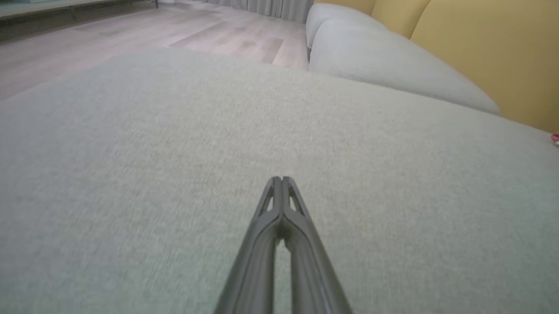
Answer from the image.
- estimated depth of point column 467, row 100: 61.0 centimeters.
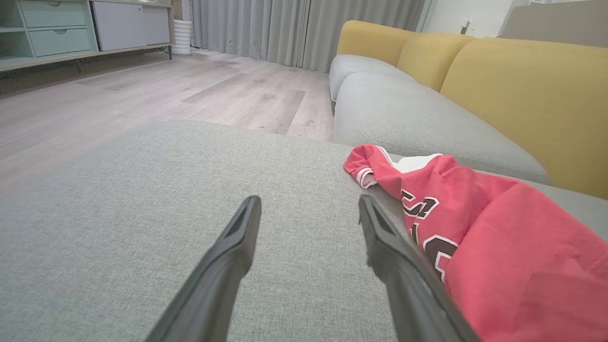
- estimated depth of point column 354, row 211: 27.4 centimeters.
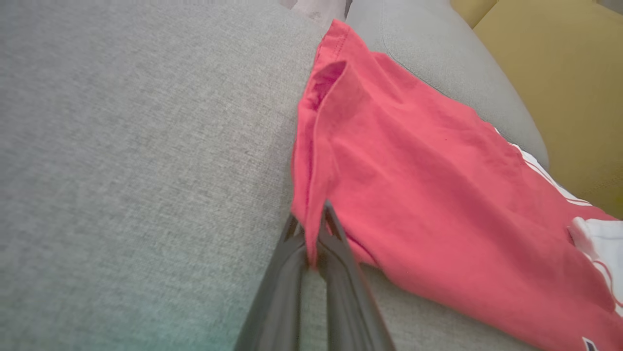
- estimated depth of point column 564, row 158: 59.5 centimeters.
